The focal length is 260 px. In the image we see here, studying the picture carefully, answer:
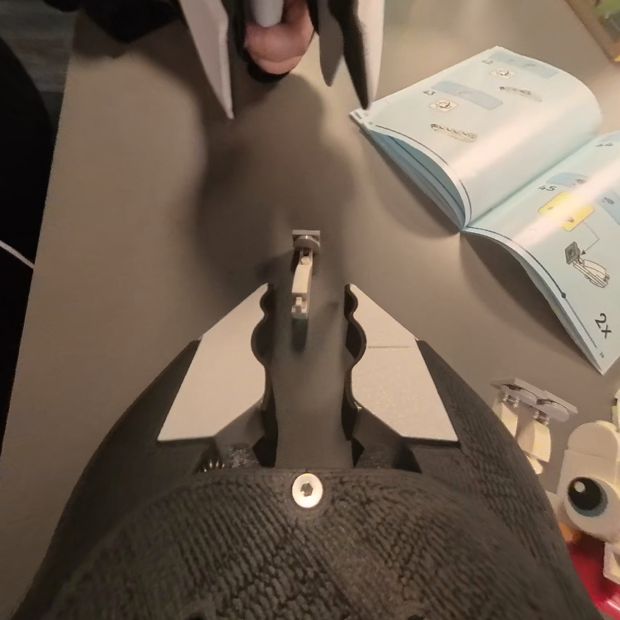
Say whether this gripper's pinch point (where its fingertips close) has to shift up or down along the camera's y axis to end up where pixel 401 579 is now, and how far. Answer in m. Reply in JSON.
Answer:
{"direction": "down", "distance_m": 0.055}

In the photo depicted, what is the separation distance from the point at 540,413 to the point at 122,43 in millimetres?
384

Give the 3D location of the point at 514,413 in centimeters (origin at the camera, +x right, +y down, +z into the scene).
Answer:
(10.0, 5.1, 12.7)

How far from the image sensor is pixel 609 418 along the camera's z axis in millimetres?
150

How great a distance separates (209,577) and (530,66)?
36.6cm

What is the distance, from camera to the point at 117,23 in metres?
0.202

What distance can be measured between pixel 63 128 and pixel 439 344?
0.945 feet

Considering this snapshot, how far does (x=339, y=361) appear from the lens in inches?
5.81

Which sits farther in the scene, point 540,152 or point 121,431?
point 540,152

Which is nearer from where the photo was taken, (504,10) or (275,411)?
(275,411)

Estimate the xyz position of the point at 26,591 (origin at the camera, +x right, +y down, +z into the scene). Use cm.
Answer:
(-11.7, 11.6, 10.7)

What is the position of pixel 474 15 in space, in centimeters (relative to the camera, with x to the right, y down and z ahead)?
(16.6, -29.8, 26.3)

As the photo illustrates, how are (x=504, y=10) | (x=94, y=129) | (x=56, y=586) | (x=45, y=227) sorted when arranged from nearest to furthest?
(x=56, y=586) → (x=45, y=227) → (x=94, y=129) → (x=504, y=10)

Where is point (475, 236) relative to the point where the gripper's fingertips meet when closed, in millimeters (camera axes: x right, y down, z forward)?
(116, -38, 28)

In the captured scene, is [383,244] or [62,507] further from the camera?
[383,244]

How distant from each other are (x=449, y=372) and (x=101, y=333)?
0.550ft

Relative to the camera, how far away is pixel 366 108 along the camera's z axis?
113 millimetres

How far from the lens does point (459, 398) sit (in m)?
0.073

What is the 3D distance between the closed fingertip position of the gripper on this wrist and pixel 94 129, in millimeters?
189

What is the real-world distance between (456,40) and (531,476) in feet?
1.186

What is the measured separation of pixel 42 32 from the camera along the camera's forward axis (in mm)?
1276

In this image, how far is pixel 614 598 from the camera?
0.223 feet

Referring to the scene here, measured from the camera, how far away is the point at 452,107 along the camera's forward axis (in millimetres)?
197

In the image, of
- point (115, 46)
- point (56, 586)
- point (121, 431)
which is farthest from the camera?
point (115, 46)

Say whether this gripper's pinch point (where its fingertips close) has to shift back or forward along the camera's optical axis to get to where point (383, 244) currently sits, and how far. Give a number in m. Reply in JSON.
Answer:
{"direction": "forward", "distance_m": 0.020}

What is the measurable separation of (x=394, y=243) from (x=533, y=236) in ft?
0.278

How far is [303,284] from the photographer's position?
0.134m
